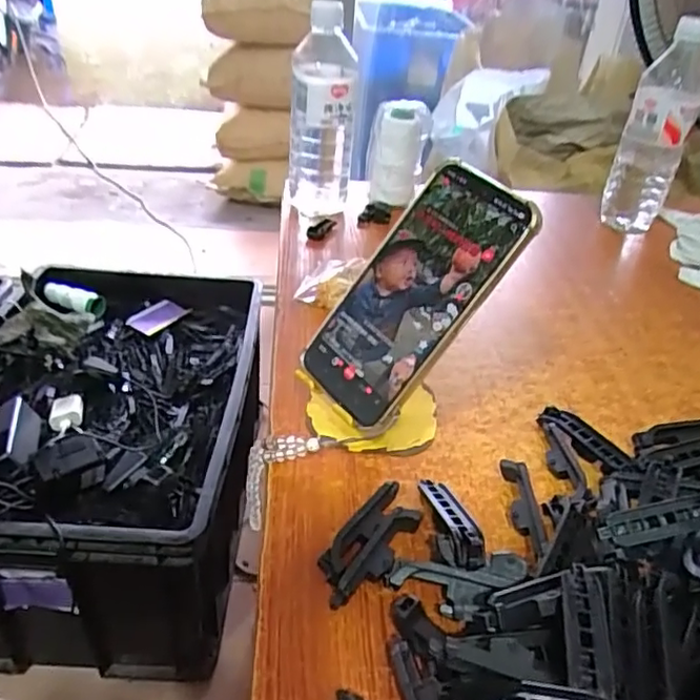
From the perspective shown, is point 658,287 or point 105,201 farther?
point 105,201

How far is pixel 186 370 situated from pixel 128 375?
92mm

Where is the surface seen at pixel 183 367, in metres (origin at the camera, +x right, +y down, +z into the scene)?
(-0.266, 0.028, 1.002)

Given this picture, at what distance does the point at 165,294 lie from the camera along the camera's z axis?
1157 millimetres

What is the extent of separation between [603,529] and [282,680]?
0.186m

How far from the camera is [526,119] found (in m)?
1.111

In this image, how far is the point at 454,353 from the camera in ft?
1.707

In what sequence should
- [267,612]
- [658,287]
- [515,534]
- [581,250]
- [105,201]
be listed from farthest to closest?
[105,201] > [581,250] > [658,287] > [515,534] > [267,612]

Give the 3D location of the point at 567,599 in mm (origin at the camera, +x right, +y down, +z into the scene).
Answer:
(102, 118, 296)

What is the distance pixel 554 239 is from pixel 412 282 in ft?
1.440

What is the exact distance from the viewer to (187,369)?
995 millimetres

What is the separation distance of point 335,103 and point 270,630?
52.4cm

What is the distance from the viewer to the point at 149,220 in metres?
2.145

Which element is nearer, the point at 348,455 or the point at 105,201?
the point at 348,455

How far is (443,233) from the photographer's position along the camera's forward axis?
15.35 inches

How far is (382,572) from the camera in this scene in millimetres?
333

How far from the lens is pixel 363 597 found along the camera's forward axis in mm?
330

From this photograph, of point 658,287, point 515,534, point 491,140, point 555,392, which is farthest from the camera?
point 491,140

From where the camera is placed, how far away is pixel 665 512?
348 millimetres

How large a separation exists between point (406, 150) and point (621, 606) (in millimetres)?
545

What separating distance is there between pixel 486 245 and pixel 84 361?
2.572 feet

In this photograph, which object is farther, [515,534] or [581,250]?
[581,250]

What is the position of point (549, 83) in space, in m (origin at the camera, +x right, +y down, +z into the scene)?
(0.353, -0.472, 1.111)
